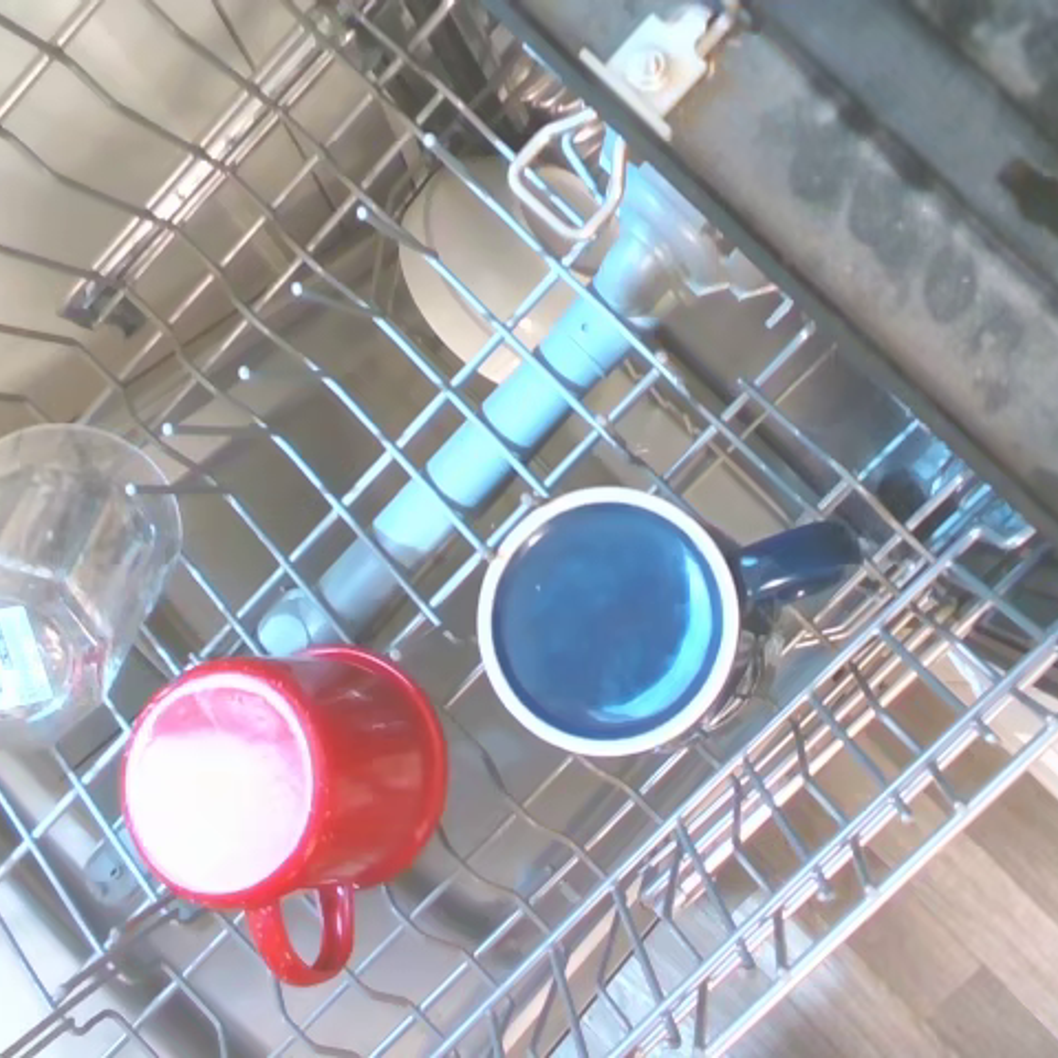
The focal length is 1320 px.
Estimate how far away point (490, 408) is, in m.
0.512
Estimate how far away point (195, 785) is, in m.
0.423
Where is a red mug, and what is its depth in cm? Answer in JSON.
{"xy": [287, 776], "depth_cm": 41.5}
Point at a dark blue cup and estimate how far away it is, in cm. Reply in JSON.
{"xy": [613, 620], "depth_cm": 41.6}
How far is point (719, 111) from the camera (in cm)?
29.3
